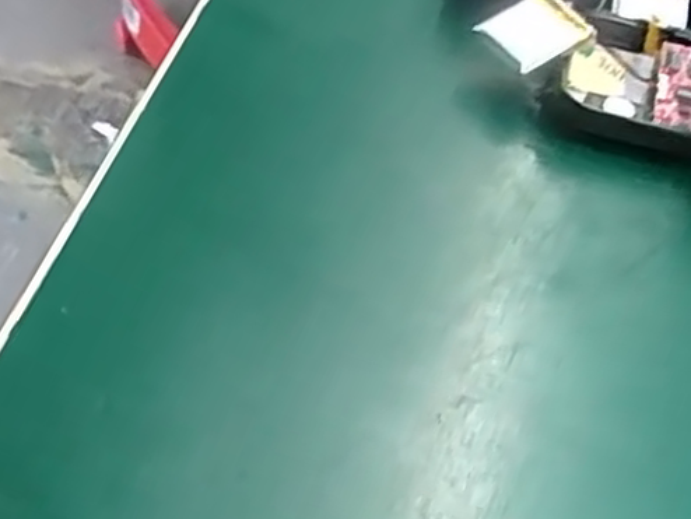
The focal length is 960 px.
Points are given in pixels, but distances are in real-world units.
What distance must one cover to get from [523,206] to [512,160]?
0.56 inches

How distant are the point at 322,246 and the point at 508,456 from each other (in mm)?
57

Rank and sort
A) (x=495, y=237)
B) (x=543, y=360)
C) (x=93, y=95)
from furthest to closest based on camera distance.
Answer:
1. (x=93, y=95)
2. (x=495, y=237)
3. (x=543, y=360)

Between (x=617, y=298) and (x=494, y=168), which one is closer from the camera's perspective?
(x=617, y=298)

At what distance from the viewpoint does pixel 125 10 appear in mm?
1163

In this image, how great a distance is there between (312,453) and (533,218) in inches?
2.91

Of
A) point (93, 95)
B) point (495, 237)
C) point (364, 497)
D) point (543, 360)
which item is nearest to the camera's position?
point (364, 497)

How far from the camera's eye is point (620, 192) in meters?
0.210

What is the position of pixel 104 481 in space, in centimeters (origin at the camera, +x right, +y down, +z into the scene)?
(-3.9, 3.6, 15.6)

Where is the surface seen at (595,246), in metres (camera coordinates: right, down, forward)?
(0.052, -0.003, 0.200)

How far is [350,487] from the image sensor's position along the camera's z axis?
16.0cm

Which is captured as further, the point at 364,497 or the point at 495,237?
the point at 495,237

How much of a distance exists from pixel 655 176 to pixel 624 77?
0.031m

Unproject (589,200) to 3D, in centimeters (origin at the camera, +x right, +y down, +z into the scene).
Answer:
(5.3, -1.3, 21.0)

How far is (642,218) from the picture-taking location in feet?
0.673

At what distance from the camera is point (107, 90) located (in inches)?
49.37

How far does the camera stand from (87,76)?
1.258m

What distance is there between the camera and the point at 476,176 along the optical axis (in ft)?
0.693

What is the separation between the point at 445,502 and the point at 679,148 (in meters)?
0.103

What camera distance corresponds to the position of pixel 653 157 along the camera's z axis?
21.3 centimetres

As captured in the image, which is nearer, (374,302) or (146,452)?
(146,452)

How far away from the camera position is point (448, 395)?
0.171m

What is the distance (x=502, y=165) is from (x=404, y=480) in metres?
0.082
